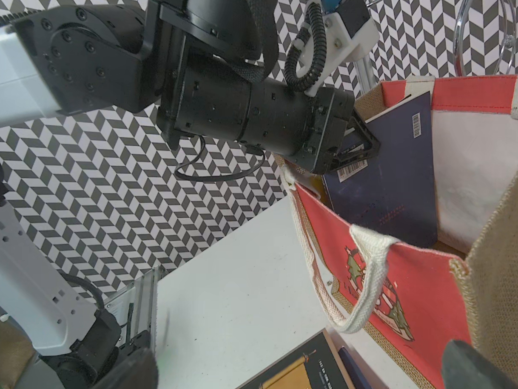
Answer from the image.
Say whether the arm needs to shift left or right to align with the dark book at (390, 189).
right
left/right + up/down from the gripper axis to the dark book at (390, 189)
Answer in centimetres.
right: 13.2, down: 5.6
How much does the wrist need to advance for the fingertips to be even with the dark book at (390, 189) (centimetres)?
24.7
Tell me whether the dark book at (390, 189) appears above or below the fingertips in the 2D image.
above
